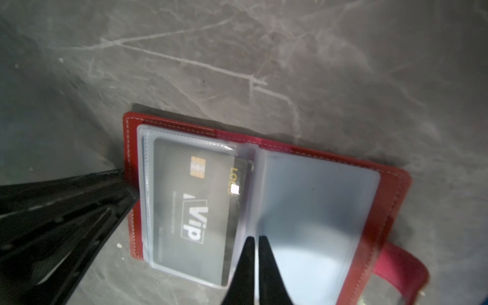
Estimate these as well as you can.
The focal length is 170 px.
Question: Check which is nearer my gripper tips — the card holder @ [393, 200] or the dark card @ [195, 208].
Answer: dark card

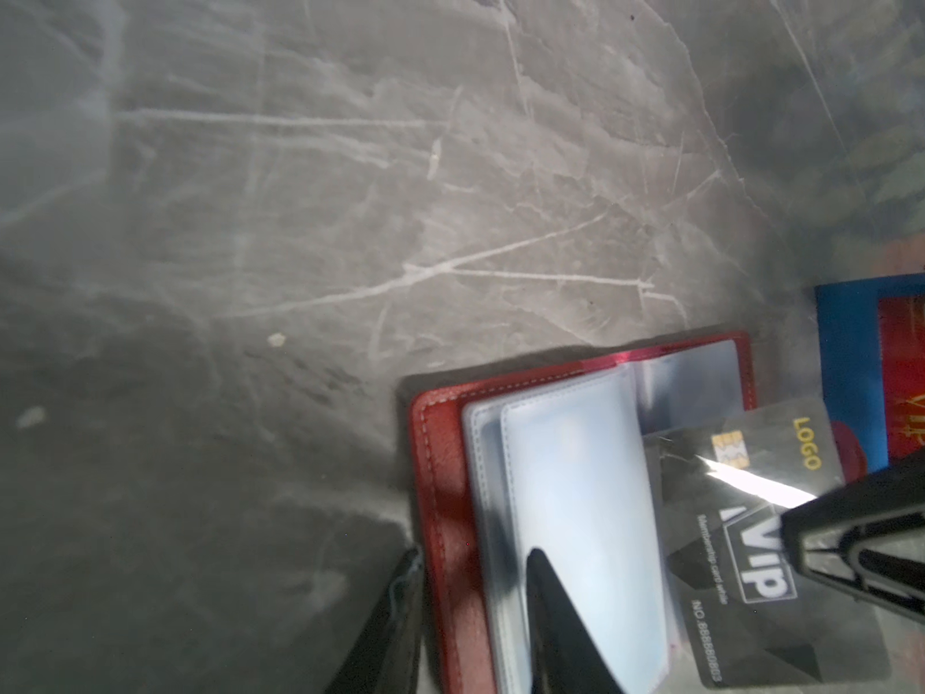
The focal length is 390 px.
Question: Check which is nearer my gripper tips — the dark VIP credit card @ [743, 541] or the blue tray @ [850, 360].
Answer: dark VIP credit card

